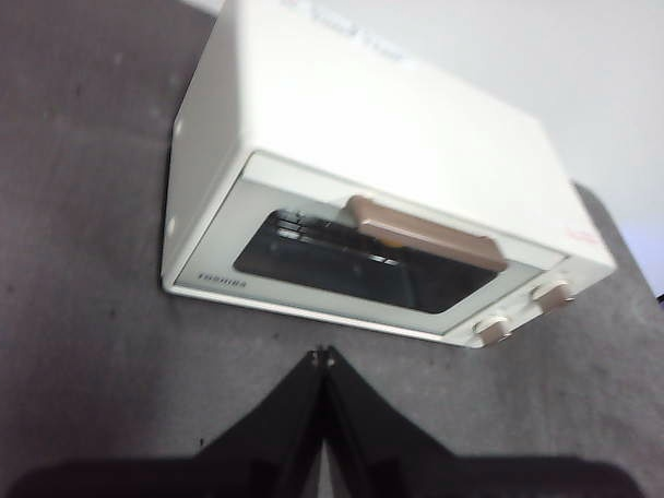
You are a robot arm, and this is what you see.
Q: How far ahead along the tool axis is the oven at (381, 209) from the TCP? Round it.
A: 22 cm.
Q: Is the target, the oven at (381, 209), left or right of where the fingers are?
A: Right.
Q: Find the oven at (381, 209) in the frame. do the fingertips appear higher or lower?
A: Lower.
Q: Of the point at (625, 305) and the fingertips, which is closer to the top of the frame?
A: The point at (625, 305).
